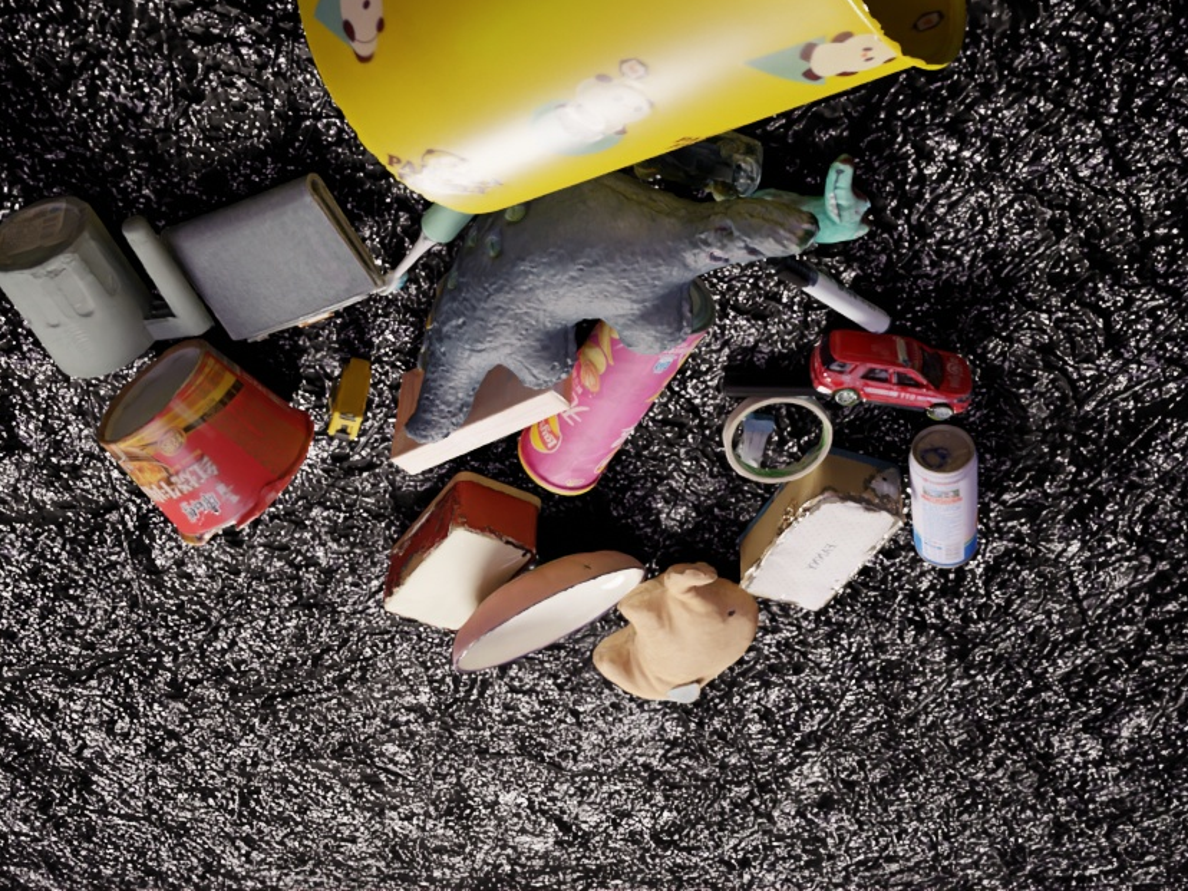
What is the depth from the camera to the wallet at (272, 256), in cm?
93.0
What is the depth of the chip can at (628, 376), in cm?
98.1
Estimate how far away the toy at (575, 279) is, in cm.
86.4
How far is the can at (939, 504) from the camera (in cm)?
108.2
